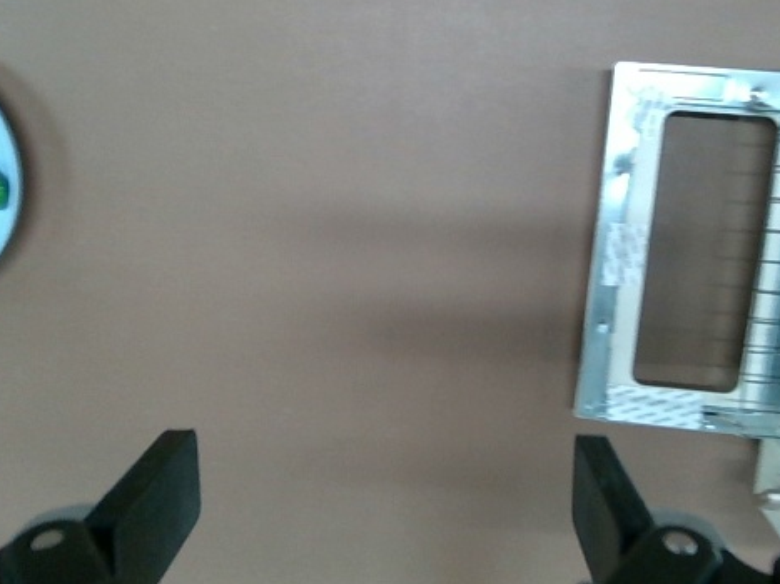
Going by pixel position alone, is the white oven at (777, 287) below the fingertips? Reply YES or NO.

NO.

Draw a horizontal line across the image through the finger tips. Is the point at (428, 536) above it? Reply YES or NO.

NO.

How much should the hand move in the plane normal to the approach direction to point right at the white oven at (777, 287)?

27.5 cm to the right, 4.9 cm down.

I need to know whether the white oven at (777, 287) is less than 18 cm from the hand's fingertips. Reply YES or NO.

NO.

